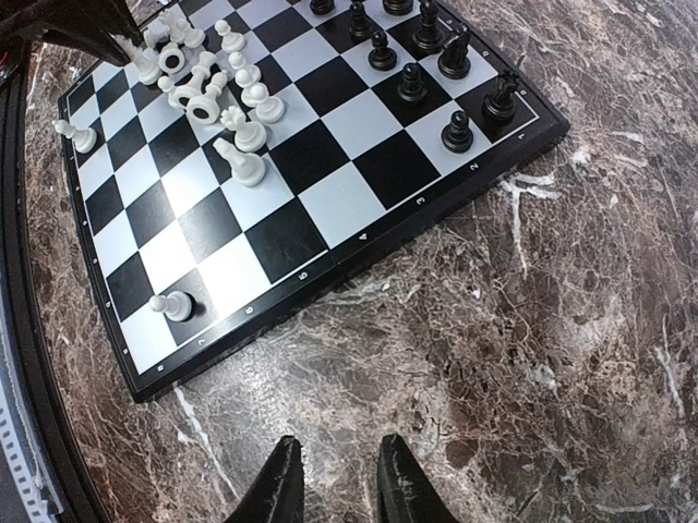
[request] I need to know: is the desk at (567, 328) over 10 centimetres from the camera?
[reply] Yes.
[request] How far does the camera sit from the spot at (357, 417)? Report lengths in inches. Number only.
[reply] 6.8
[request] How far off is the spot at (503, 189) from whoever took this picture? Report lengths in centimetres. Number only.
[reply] 17.8
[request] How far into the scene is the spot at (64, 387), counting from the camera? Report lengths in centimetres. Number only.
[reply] 21.4
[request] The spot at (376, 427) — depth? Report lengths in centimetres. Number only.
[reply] 17.1
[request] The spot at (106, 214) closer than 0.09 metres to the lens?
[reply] No.
